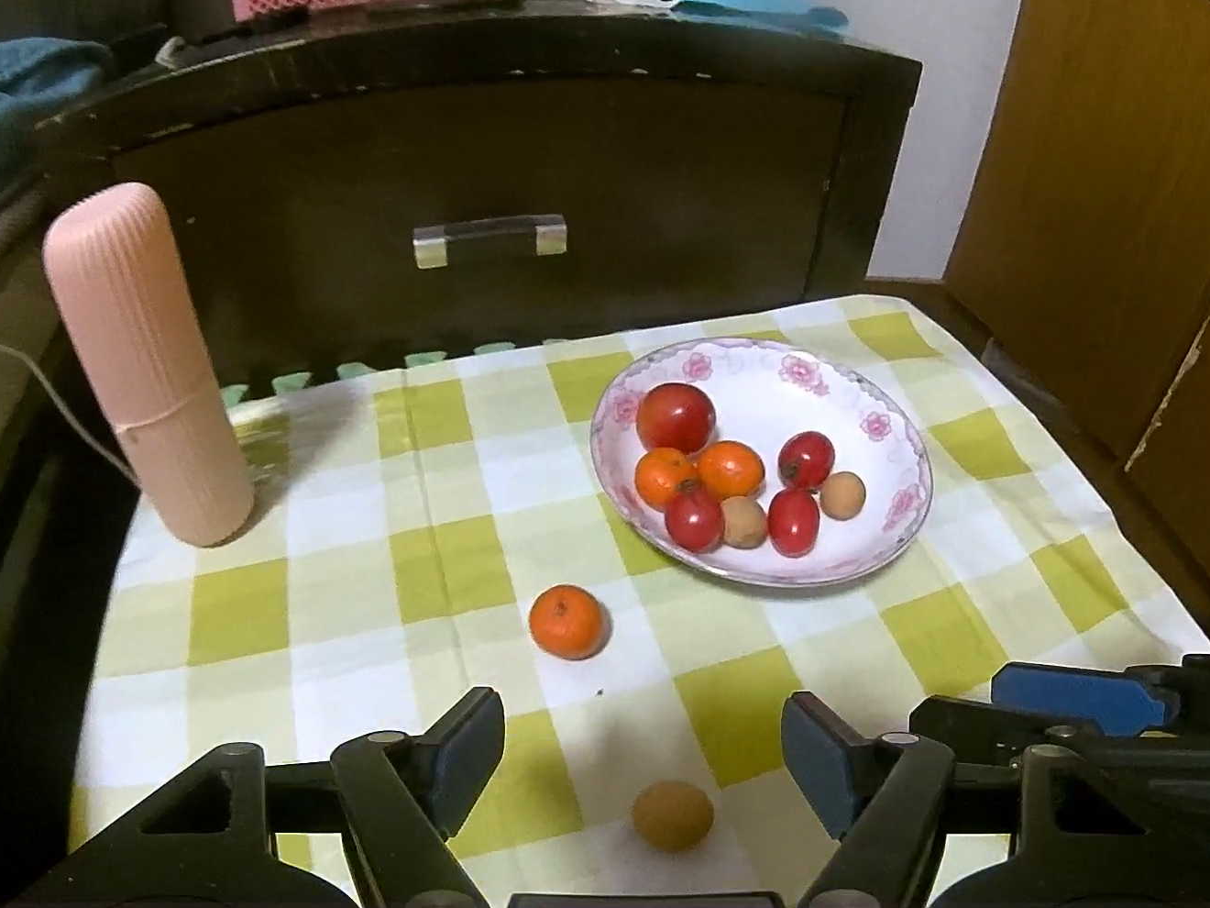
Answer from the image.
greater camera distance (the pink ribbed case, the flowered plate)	the flowered plate
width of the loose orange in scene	4 centimetres
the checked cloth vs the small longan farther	the checked cloth
